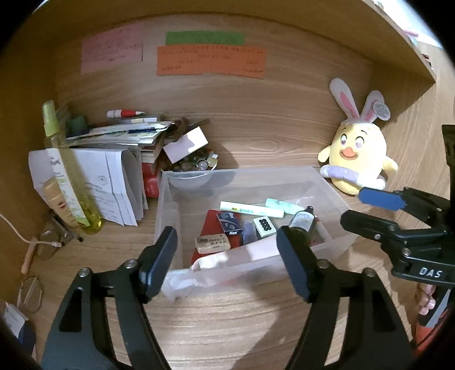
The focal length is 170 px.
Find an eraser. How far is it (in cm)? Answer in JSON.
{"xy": [213, 244], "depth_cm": 19.6}
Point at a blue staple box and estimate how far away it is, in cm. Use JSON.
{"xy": [229, 223], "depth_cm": 24.8}
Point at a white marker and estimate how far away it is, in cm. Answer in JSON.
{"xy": [252, 210], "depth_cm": 28.2}
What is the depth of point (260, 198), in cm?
30.8
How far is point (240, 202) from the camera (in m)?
0.30
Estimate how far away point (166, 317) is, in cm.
14.8
